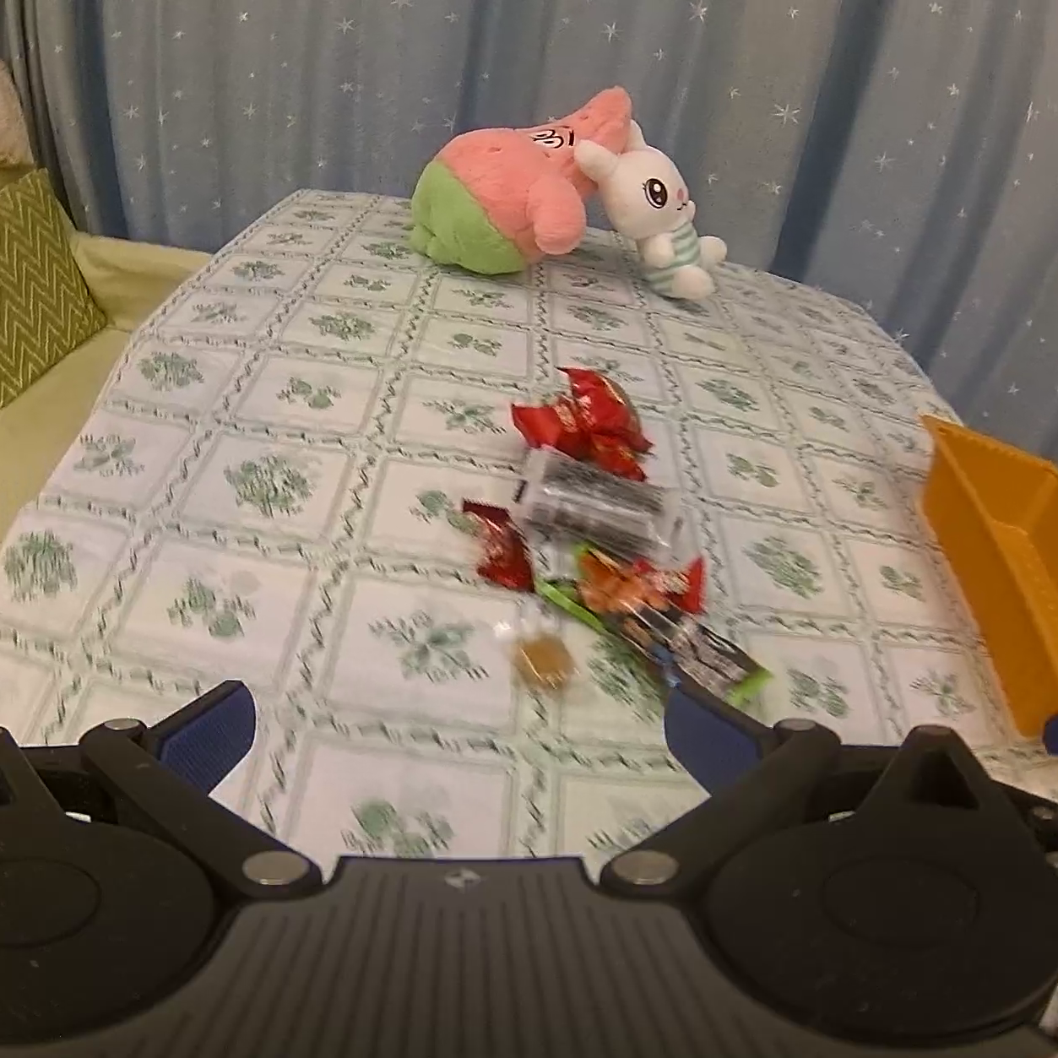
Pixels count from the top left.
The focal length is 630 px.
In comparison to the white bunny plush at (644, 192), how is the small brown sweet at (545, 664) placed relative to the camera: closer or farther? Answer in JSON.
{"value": "closer"}
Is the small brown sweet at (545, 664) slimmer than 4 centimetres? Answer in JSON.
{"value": true}
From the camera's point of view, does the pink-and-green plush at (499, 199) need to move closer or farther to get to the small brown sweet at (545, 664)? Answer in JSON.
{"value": "closer"}
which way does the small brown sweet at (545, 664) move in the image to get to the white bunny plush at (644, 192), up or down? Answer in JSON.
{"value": "up"}
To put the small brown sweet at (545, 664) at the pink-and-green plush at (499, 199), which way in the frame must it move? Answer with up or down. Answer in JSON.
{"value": "up"}
